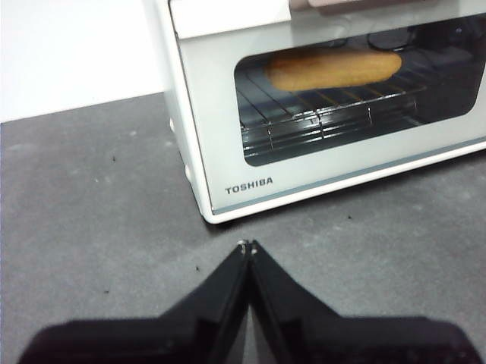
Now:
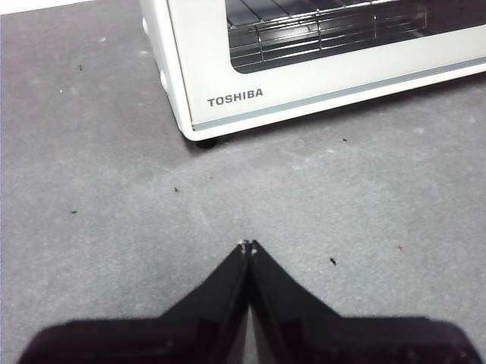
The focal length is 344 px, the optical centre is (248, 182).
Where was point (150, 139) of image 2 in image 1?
[174, 222]
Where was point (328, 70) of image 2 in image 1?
[328, 159]
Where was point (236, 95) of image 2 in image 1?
[250, 184]
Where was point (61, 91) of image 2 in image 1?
[96, 180]
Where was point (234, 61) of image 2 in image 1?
[247, 156]
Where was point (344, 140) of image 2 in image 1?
[349, 218]
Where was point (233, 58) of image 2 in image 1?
[246, 154]
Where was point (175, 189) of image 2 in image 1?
[197, 268]
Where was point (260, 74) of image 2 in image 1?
[270, 166]
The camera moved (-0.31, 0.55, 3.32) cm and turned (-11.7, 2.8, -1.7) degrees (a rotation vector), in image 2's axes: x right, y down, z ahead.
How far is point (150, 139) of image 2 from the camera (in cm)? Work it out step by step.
Same point in image 1: (174, 222)
Lens distortion: small
Without the rotation = (174, 222) rotated by (11.7, -2.8, 1.7) degrees = (156, 149)
Shift in y = 149 - 139 = 10 px
Pixels from centre = 149 - 182 = -33 px
Depth = (focal length * move down - pixels from centre * move ahead) / shift = (344 * 0.55 - (-33) * 3.32) / 10 = (189.2 - (-109.56)) / 10 = 298.76 / 10 = 29.9 cm
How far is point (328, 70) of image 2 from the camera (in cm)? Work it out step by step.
Same point in image 1: (328, 159)
Lens distortion: small
Without the rotation = (328, 159) rotated by (11.7, -2.8, 1.7) degrees = (315, 89)
Shift in y = 89 - 70 = 19 px
Pixels from centre = 89 - 182 = -93 px
Depth = (focal length * move down - pixels from centre * move ahead) / shift = (344 * 0.55 - (-93) * 3.32) / 19 = (189.2 - (-308.76)) / 19 = 497.96 / 19 = 26.2 cm
